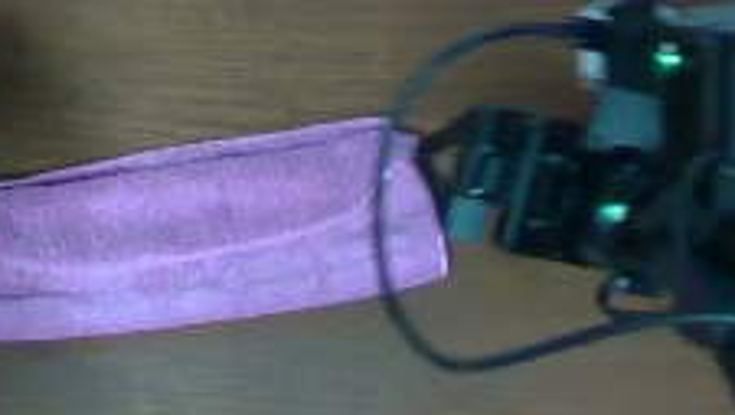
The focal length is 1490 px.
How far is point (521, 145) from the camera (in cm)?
71.7
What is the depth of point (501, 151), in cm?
71.4
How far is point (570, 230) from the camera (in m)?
0.708
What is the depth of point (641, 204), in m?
0.672
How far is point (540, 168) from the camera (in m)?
0.700
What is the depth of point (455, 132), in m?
0.751
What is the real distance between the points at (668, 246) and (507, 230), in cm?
8.2
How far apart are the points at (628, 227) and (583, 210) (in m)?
0.031
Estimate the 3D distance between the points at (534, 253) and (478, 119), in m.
0.069
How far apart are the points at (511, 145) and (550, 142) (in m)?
0.022
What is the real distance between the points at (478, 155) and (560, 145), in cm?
3.8
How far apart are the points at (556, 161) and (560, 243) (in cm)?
4.1
